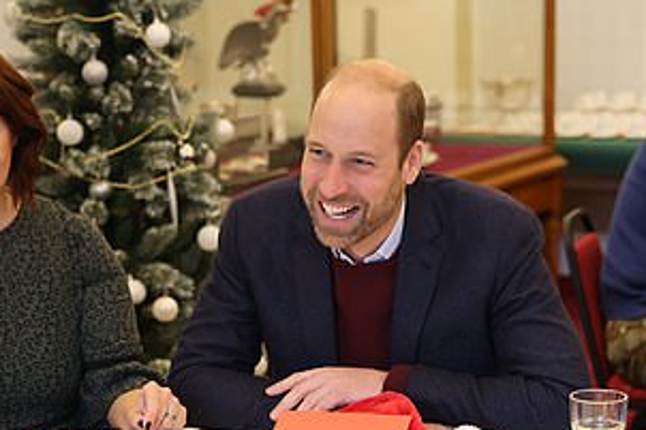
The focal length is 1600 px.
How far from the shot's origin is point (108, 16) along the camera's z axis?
195 inches

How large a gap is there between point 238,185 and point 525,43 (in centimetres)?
240

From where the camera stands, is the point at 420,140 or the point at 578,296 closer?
the point at 420,140

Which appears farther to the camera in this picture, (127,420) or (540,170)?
(540,170)

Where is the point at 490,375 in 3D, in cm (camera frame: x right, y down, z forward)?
(33, 31, 311)

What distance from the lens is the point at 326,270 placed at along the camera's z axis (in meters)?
3.11

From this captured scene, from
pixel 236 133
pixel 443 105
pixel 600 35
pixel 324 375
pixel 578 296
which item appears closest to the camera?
pixel 324 375

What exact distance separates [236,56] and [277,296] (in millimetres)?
2696

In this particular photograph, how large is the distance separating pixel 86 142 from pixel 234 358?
201 cm

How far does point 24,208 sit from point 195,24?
8.19 ft

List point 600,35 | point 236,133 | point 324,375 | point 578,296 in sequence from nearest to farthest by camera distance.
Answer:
1. point 324,375
2. point 578,296
3. point 236,133
4. point 600,35

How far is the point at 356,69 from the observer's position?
10.1 ft

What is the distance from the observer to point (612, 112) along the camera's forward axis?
28.3 ft

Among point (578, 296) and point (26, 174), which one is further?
point (578, 296)

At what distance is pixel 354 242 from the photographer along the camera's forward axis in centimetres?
308

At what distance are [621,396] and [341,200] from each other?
0.74 metres

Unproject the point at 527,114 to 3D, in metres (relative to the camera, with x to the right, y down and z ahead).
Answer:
(0.98, -0.48, 7.68)

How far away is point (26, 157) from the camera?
10.7 ft

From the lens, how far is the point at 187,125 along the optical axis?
16.9ft

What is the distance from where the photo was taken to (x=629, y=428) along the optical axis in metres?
4.65

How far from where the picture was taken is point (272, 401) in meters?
2.88

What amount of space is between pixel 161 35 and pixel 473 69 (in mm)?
2577

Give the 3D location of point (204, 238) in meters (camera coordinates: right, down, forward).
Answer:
(-0.38, 0.08, 5.09)
